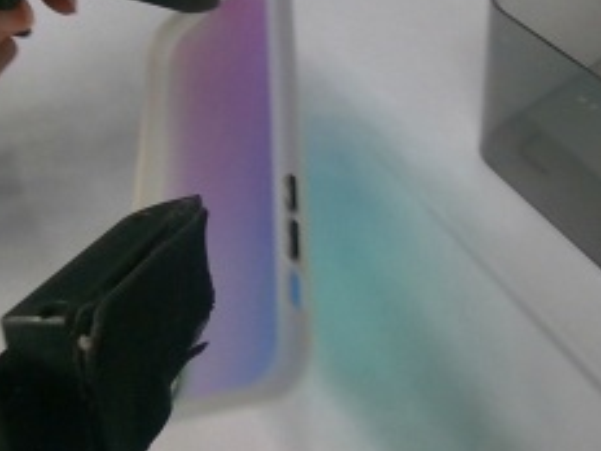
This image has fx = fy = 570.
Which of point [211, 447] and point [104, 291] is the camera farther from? Probably point [211, 447].
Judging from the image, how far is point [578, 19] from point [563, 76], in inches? I'd say 4.0 inches.
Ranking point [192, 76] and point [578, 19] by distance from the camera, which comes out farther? Point [578, 19], I'd say.
